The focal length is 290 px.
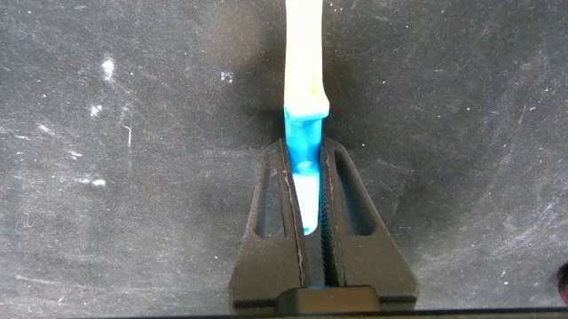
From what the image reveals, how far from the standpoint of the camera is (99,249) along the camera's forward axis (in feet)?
0.470

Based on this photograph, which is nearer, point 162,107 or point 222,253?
point 162,107

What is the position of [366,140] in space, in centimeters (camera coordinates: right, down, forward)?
(3.7, -0.8, 12.0)

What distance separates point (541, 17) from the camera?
0.318ft

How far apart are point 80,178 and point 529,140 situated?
19.6 cm

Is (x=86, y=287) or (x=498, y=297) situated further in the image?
(x=498, y=297)

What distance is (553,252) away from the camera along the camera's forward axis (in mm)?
174

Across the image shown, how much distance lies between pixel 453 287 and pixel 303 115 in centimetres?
16.6

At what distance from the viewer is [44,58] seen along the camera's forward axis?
0.094 meters

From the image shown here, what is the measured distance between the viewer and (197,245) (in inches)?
5.74

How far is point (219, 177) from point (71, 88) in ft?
0.207

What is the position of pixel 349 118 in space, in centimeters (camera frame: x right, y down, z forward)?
(2.8, -1.6, 11.4)

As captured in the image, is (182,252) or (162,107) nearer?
(162,107)

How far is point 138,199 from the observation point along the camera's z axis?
0.129m

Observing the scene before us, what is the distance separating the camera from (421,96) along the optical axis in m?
0.110

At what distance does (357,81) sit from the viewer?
106 millimetres

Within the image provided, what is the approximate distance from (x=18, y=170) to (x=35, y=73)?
0.155 feet

